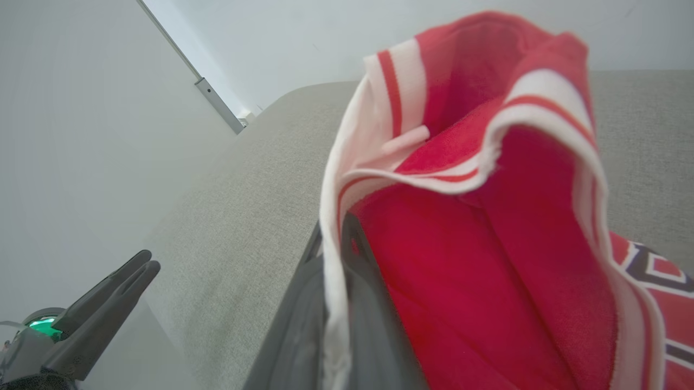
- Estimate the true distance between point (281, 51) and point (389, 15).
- Around 13.7 in.
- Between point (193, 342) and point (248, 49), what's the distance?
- Around 32.5 in.
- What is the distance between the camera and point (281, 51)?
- Around 28.7 in.
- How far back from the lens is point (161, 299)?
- Around 13.9 in.
